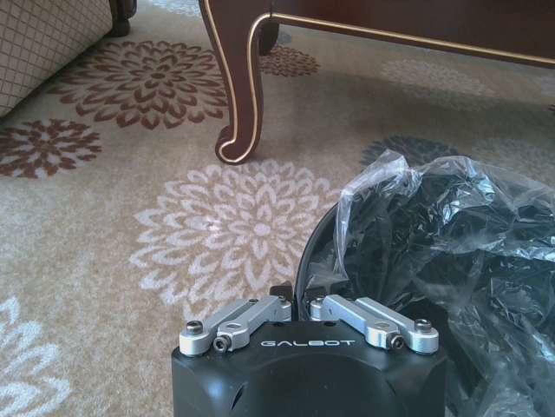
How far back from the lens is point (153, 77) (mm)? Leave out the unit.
1021
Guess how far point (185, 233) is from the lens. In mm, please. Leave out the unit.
611
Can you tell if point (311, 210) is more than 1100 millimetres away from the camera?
No.
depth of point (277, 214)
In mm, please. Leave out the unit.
678
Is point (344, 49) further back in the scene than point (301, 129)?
Yes.
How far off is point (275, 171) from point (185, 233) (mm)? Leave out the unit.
263
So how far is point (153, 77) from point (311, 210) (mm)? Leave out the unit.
678
